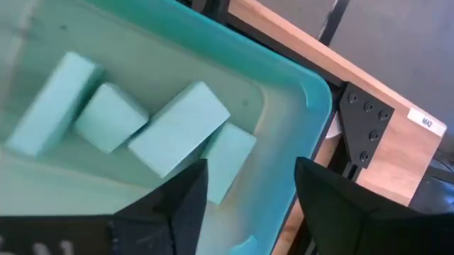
Q: Supposing the image were spun a quarter turn twice, would the light blue block seen at x=45, y=122 lie to the right or left of the cyan block seen at x=230, y=144?
[a] left
[b] right
A: [b]
Q: After the cyan block seen at x=230, y=144 and the light blue block seen at x=45, y=122 trade places, the cyan block seen at x=230, y=144 ends up on which side of where it started in the image, right or left?
[a] right
[b] left
A: [b]
